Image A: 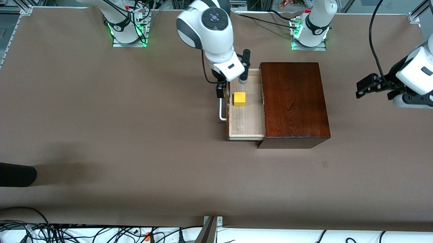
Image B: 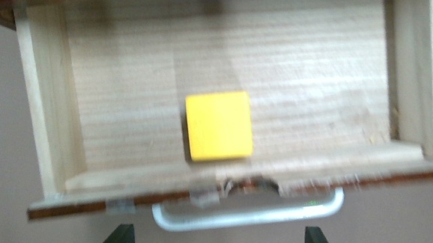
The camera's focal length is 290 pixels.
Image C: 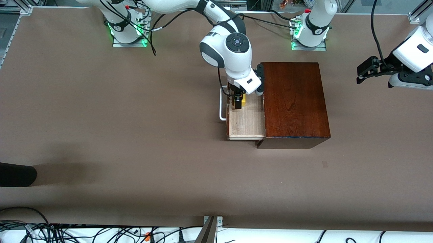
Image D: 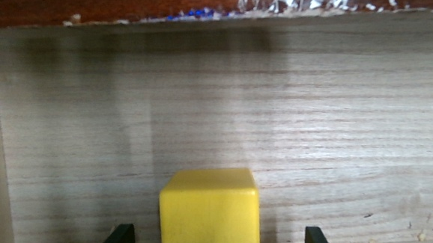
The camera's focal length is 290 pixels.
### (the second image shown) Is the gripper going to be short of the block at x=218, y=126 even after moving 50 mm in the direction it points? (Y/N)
Y.

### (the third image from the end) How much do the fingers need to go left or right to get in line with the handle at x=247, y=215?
18 mm to the right, more or less.

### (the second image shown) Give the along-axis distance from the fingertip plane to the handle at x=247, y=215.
The handle at x=247, y=215: 135 mm.

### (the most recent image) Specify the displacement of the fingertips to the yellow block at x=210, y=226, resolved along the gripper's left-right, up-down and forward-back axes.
Roughly 6 mm to the left, 10 mm up and 12 mm back.

